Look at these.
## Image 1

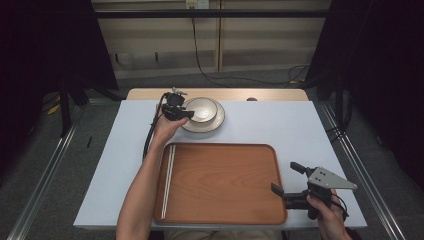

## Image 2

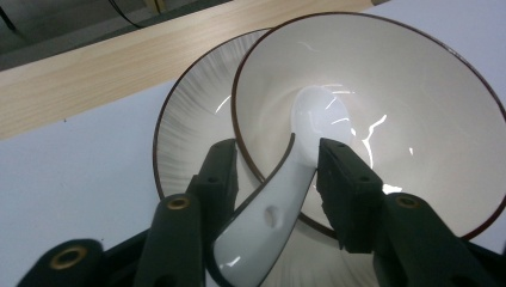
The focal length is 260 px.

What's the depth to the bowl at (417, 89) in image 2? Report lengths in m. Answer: 0.136
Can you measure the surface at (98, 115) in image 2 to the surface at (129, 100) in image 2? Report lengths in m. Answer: 0.024
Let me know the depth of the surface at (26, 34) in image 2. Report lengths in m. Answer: 1.195
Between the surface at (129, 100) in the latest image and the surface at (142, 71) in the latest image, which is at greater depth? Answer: surface at (142, 71) in the latest image
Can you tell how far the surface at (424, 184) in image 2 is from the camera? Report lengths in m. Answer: 0.129
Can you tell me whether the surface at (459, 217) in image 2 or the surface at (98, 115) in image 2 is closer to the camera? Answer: surface at (459, 217) in image 2
